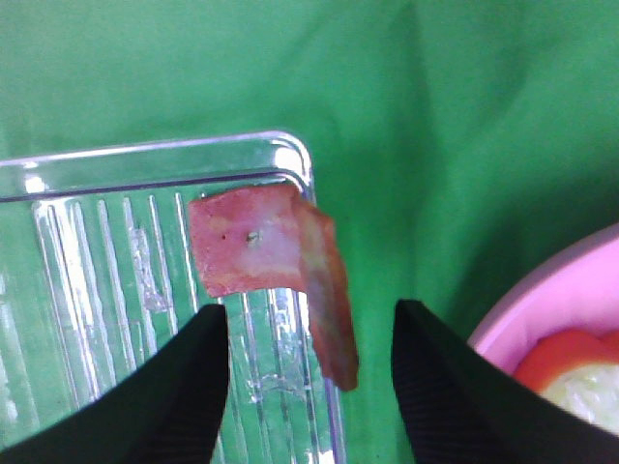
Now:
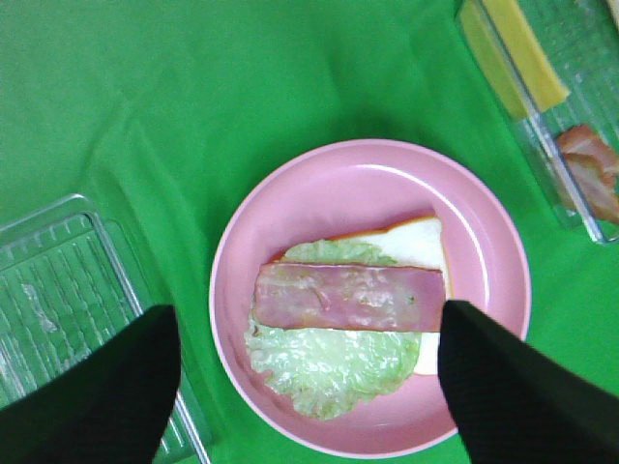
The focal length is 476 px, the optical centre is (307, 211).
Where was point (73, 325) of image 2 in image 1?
[191, 311]
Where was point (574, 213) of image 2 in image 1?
out of view
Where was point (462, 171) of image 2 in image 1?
out of view
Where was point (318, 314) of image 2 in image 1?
out of view
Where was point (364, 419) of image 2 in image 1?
out of view
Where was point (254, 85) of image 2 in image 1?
out of view
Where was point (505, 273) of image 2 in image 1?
out of view
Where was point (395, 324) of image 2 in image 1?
out of view
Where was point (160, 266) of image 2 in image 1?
[356, 271]
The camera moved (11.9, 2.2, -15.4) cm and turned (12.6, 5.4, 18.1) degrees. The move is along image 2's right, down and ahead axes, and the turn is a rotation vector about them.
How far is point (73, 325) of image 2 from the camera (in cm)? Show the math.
Match in image 1: (191, 311)
Lens distortion: small
Without the rotation = (191, 311) rotated by (-12.6, -5.4, -18.1) degrees = (190, 474)
Disparity in y = 474 - 325 = 149 px
Pixels from centre = 474 - 211 = 263 px
Depth = (focal length · move down - pixels from centre · move ahead) / disparity = (476 · 2.2 - 263 · (-15.4)) / 149 = (1047.2 - (-4050.2)) / 149 = 5097.4 / 149 = 34.2 cm
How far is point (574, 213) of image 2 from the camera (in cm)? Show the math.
Match in image 1: out of view, so can't triangulate
Depth by eye ≈ 34.2 cm
